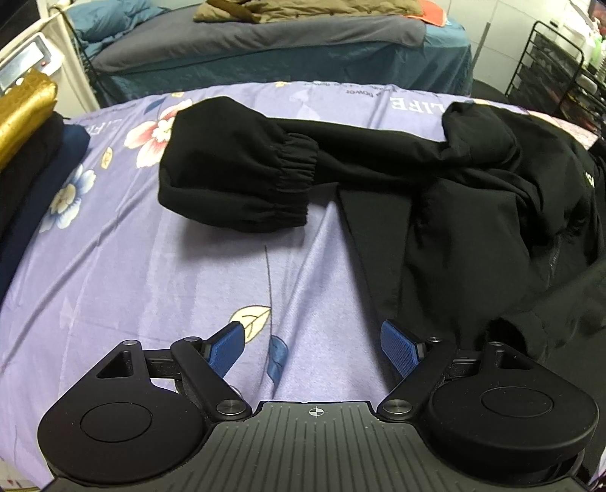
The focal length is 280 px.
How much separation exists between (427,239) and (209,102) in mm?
218

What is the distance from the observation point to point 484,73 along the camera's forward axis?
1039mm

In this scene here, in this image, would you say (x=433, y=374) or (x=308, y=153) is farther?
(x=308, y=153)

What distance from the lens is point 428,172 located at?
24.0 cm

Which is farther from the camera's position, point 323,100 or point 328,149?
point 323,100

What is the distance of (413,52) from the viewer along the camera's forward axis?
1.981ft

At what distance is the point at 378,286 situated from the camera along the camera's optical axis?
22.1 centimetres

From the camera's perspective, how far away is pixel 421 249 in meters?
0.244

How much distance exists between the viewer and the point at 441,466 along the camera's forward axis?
4.1 cm

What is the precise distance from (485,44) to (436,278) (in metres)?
1.475

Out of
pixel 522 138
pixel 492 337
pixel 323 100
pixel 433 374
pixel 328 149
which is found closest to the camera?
pixel 433 374

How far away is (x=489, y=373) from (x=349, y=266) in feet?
0.657

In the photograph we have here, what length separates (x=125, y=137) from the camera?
36.9 centimetres

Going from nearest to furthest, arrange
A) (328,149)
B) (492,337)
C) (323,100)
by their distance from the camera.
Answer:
(492,337)
(328,149)
(323,100)

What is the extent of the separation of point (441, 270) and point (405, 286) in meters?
0.035

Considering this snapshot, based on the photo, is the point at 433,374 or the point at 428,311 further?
the point at 428,311

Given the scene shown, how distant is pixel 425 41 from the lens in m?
0.569

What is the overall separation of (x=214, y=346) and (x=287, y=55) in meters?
0.877

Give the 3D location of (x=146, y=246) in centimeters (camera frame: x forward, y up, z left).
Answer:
(27.1, 1.1, 18.4)

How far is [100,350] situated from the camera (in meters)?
0.213

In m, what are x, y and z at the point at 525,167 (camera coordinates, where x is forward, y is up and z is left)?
(0.270, 0.112, -0.267)

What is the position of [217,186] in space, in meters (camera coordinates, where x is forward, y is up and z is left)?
(0.211, 0.056, 0.077)

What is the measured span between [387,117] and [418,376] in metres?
0.405
